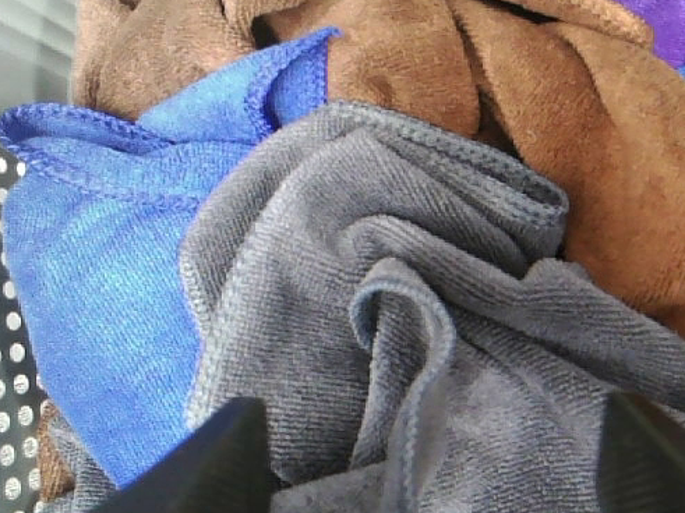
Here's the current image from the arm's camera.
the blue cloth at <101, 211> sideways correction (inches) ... 4 left
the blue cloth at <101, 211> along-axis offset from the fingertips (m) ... 0.08
